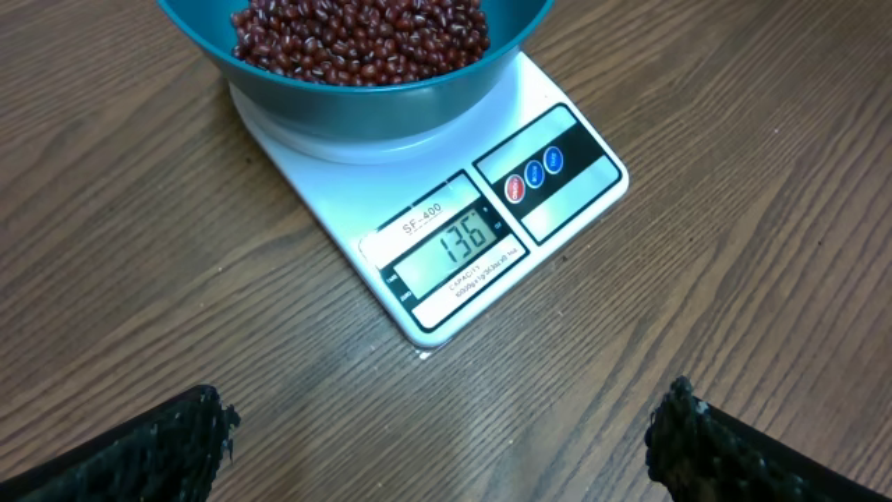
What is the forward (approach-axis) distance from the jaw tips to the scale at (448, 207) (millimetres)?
145 mm
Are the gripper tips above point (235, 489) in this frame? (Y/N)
Y
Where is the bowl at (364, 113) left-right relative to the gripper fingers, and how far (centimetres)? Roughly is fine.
left 3 cm
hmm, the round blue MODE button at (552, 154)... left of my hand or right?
right
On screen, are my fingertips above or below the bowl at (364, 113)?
below
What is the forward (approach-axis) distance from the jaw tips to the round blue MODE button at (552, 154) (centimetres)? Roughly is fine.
17 cm
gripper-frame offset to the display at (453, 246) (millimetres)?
right 3 mm, down 24 mm, forward 133 mm
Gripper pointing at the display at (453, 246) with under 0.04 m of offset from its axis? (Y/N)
Y
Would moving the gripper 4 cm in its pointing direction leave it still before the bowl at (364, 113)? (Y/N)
Y
